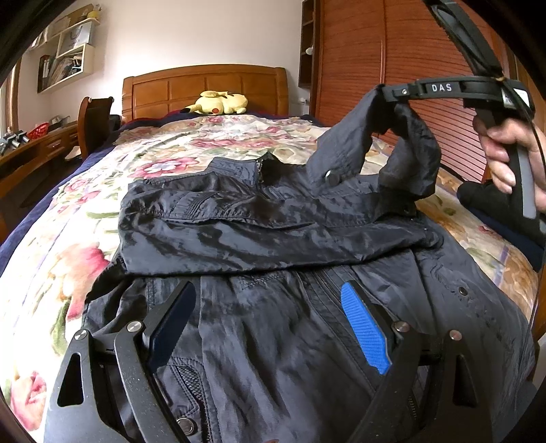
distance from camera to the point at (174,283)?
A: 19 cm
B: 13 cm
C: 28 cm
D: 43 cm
A
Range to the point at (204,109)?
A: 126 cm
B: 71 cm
A
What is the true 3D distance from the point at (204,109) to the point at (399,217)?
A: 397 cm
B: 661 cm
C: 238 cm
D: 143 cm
D
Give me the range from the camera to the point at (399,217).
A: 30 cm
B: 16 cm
A
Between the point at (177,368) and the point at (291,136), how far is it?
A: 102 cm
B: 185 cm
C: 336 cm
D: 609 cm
A
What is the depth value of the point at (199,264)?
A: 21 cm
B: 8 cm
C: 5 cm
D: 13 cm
A
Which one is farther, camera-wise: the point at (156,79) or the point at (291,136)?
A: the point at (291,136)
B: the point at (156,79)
B
